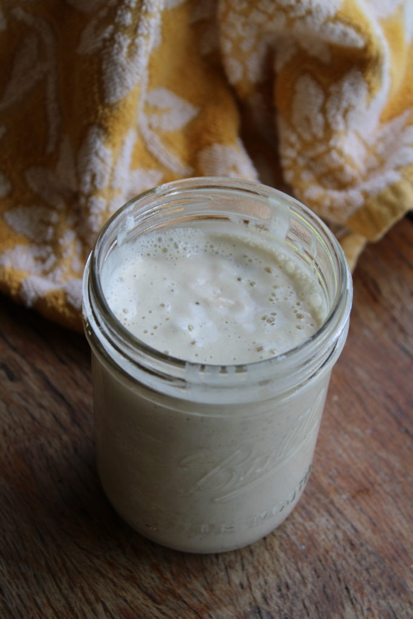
What is the real-world size of the sourdough starter at pixel 195,436 at its longest (centimetres)? No need to be exact. around 11 centimetres
What is the real-world size of the ball mason jar at pixel 210,412 at its longest (centimetres)? No need to be exact. around 12 centimetres
What's the sourdough starter at pixel 195,436's width (centimetres)? No need to be exact. 8 centimetres
